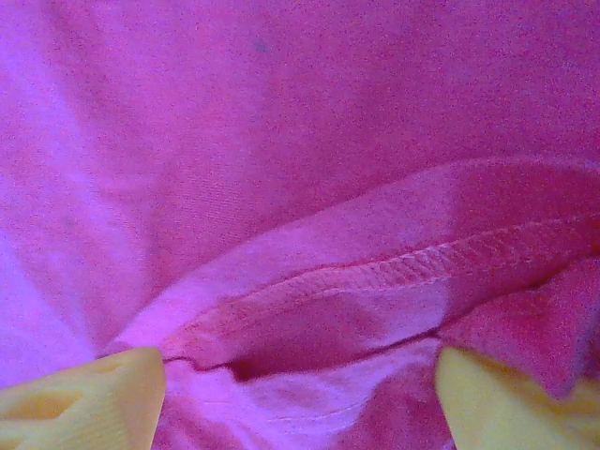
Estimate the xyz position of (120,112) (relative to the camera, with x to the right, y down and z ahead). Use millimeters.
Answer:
(-49, -32, 103)

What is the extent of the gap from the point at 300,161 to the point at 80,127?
7.1 cm

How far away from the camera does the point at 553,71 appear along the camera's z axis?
0.201 ft

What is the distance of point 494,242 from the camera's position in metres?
0.07

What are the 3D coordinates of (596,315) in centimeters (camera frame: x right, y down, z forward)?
(5.5, 1.6, 6.7)

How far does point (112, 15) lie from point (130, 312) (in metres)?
0.10

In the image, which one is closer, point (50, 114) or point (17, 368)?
point (50, 114)

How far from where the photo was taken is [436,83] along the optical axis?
0.227 ft

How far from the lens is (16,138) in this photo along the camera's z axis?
12.1 cm

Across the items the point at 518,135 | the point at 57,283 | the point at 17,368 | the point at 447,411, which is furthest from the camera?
the point at 17,368

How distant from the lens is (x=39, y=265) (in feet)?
0.48

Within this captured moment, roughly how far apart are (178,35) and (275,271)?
0.212ft

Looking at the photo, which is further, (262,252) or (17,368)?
(17,368)

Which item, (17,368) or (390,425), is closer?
(390,425)

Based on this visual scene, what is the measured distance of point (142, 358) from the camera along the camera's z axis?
0.08m

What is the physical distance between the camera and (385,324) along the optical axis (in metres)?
0.09

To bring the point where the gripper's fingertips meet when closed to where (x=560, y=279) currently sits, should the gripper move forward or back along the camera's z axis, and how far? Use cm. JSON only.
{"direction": "back", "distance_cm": 2.0}

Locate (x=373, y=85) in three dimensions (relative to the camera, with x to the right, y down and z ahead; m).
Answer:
(0.016, -0.028, 0.074)

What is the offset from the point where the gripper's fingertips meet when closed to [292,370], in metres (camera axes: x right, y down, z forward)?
(-0.003, 0.007, 0.014)

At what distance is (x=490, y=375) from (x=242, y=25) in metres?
0.09

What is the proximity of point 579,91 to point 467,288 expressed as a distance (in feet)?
0.14

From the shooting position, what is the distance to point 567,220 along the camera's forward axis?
0.228 ft

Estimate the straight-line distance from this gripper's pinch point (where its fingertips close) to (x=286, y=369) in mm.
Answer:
18

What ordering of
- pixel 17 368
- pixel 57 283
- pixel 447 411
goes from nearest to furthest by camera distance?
pixel 447 411, pixel 57 283, pixel 17 368

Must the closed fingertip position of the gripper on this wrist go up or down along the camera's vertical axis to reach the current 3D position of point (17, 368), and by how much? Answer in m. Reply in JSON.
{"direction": "down", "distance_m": 0.042}

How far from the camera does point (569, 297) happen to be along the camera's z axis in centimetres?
7.0

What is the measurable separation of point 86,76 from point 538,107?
0.11 metres
